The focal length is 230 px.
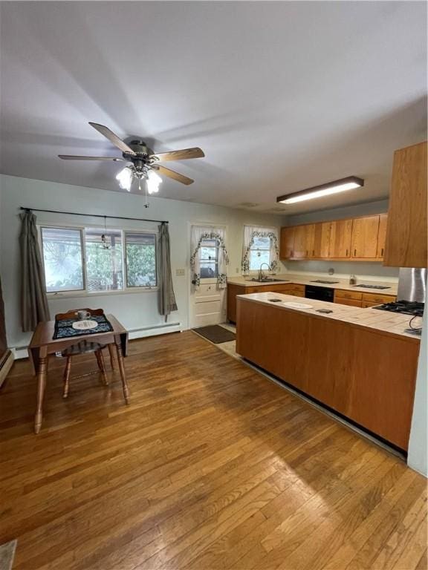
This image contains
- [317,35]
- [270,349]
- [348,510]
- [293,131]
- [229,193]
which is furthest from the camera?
[229,193]

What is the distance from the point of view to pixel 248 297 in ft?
9.95

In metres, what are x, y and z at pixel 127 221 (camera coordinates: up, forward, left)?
(1.04, 3.77, 1.41)

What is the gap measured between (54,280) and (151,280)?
56.5 inches

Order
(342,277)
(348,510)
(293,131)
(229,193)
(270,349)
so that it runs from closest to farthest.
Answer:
1. (348,510)
2. (293,131)
3. (270,349)
4. (229,193)
5. (342,277)

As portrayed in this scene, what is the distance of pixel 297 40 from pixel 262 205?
3512 mm

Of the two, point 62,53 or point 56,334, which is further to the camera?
point 56,334

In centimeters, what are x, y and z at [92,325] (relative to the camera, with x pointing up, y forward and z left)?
(-40, 228, 120)

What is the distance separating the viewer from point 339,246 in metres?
4.36

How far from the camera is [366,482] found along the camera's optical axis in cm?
150

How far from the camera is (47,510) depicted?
1.33m

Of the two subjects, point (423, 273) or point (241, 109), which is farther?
point (423, 273)

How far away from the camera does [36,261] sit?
10.1 feet

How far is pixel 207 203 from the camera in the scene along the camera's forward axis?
4.43 metres

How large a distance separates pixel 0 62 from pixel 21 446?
8.18ft

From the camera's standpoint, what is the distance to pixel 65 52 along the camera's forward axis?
1157mm

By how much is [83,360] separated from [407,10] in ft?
13.5

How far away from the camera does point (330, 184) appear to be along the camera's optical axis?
3.10 m

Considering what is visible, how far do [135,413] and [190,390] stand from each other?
606mm

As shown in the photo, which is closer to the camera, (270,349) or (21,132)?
(21,132)

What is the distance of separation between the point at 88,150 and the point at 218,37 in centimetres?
171

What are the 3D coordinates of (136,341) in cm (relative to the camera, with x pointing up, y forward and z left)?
(-96, 393, 132)

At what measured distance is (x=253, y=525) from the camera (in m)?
1.25
